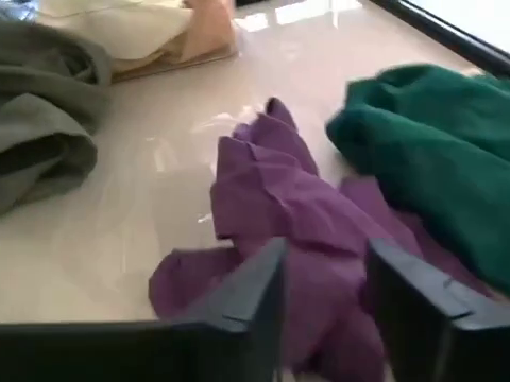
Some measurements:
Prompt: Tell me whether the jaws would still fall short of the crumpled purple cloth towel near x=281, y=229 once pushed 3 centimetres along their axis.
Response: Yes

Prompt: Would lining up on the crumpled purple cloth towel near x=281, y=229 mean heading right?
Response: No

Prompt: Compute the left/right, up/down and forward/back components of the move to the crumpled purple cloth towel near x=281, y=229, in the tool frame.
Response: 1.8 centimetres to the left, 2.3 centimetres down, 6.1 centimetres forward

